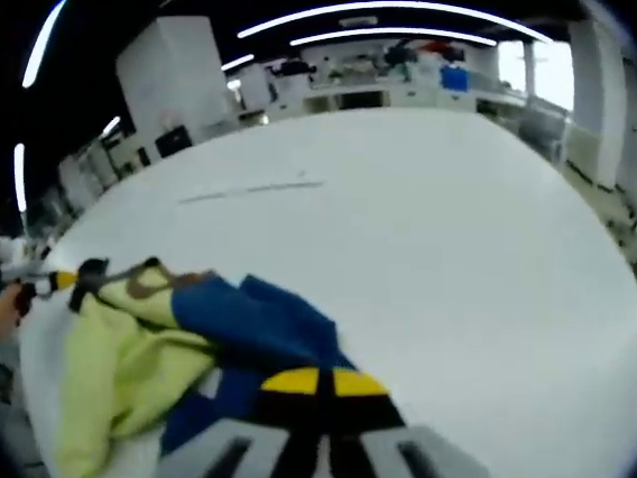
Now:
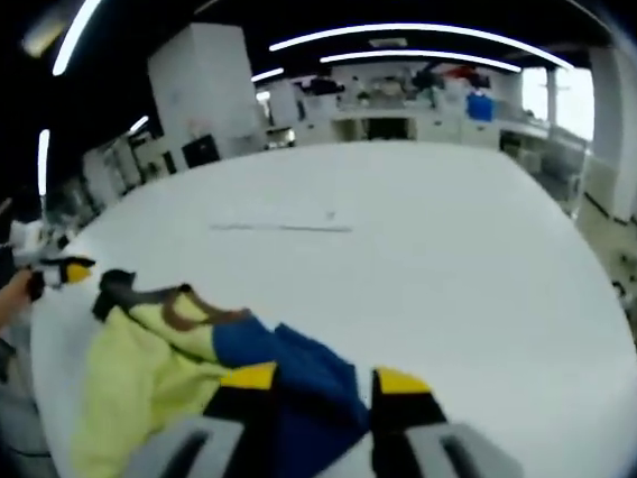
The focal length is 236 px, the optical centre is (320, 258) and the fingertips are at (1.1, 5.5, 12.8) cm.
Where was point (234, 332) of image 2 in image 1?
[197, 294]
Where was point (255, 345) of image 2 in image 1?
[219, 304]
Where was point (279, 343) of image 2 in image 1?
[247, 300]
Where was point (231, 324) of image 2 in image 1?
[193, 286]
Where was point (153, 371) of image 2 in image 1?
[117, 347]
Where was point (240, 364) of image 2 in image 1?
[204, 326]
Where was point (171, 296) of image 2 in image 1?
[138, 272]
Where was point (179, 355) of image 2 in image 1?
[146, 328]
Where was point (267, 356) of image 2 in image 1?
[232, 315]
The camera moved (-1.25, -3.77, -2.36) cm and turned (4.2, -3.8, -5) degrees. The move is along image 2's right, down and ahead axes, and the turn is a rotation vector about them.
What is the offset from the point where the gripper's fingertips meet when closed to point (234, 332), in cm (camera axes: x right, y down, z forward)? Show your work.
Match in image 1: (197, 294)
Lens distortion: too large to triangulate
Depth ≈ 18.9 cm
Right of the camera ≈ -7.4 cm
Down from the camera ≈ 6.5 cm
Offset = (right, down, depth) − fingertips = (-7.4, 6.5, 18.9) − (1.1, 5.5, 12.8) = (-8.5, 1.0, 6.1) cm
Between the fingers? no
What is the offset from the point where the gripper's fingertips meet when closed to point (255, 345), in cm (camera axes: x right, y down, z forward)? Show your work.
Match in image 1: (219, 304)
Lens distortion: too large to triangulate
Depth ≈ 17.6 cm
Right of the camera ≈ -5.2 cm
Down from the camera ≈ 7.0 cm
Offset = (right, down, depth) − fingertips = (-5.2, 7.0, 17.6) − (1.1, 5.5, 12.8) = (-6.3, 1.5, 4.8) cm
Between the fingers? no
